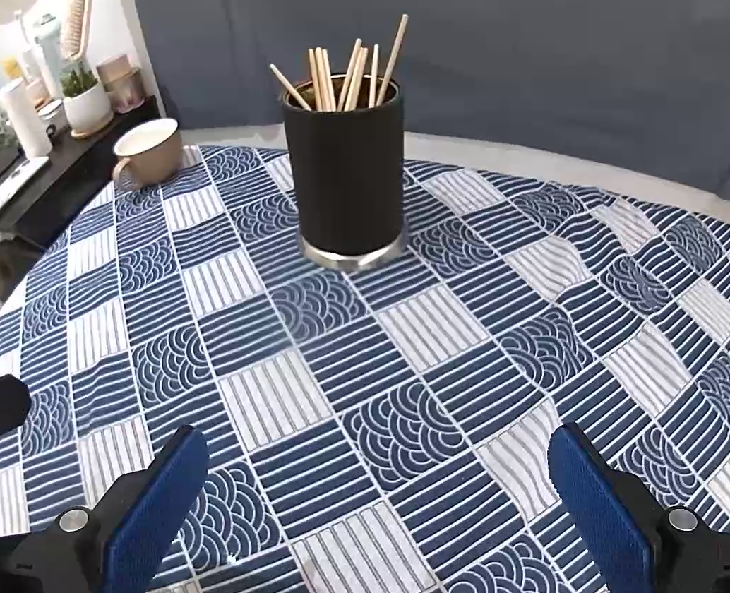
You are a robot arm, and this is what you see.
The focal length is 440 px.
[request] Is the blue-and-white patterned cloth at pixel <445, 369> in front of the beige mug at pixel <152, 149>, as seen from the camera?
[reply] yes
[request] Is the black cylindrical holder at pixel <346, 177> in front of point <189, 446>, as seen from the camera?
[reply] no
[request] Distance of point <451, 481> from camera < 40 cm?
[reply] yes
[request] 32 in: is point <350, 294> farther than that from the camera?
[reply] no
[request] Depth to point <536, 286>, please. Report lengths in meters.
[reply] approx. 0.404 m
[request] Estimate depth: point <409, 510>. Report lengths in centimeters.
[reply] approx. 27.5 cm
